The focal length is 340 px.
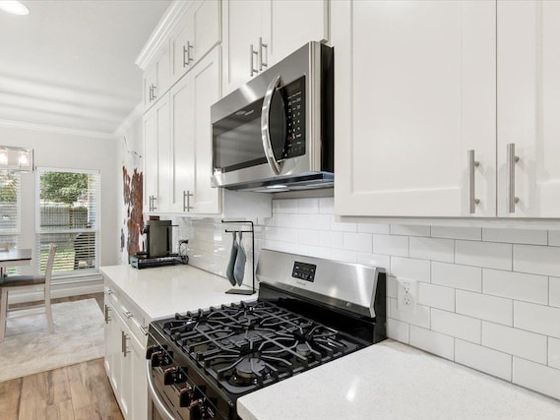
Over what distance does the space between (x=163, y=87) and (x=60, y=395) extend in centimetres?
242

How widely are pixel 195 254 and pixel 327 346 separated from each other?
183cm

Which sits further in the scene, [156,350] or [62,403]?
[62,403]

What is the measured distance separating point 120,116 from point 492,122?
477cm

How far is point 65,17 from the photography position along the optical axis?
2201 millimetres

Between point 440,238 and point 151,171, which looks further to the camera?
point 151,171

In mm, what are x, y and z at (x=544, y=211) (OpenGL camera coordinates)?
(458, -3, -575)

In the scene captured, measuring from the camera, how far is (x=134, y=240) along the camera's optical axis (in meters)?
4.50

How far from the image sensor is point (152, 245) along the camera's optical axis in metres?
3.00

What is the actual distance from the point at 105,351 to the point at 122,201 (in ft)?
10.1

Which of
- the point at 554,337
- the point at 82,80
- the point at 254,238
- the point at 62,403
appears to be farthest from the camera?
the point at 82,80

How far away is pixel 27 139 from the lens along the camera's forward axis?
16.1ft

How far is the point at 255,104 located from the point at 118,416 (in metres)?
2.29

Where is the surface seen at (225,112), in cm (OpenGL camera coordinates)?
(-24, 43, -150)

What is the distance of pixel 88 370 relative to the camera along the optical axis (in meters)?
2.91

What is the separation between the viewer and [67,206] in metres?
5.25

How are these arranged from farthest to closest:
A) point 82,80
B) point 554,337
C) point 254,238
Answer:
point 82,80 > point 254,238 > point 554,337

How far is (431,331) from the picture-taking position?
1098 millimetres

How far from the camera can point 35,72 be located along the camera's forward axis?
10.1ft

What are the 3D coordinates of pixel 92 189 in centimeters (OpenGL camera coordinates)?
(-303, 33, -547)

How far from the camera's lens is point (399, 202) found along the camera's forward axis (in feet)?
2.68

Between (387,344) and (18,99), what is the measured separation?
4597mm
